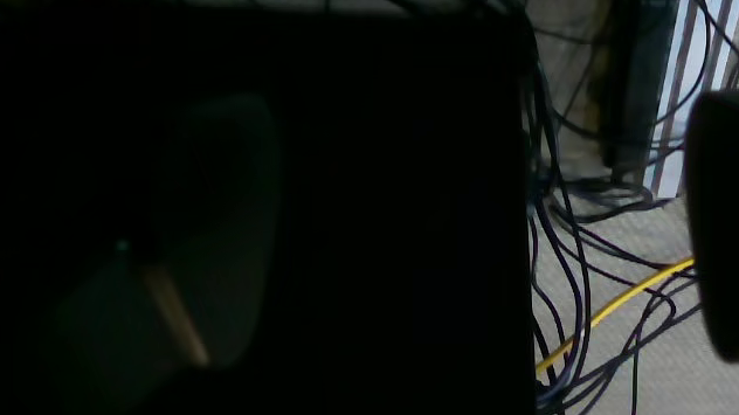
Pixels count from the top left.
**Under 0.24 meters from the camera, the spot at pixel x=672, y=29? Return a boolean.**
False

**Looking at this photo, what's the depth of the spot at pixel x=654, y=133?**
Roughly 0.596 meters.

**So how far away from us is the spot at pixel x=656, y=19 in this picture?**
Roughly 0.525 meters.

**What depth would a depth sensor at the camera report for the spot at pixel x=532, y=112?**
Roughly 0.610 meters.

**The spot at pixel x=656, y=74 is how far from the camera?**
Roughly 0.557 meters.

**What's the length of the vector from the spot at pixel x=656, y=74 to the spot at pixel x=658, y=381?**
Roughly 0.605 meters.

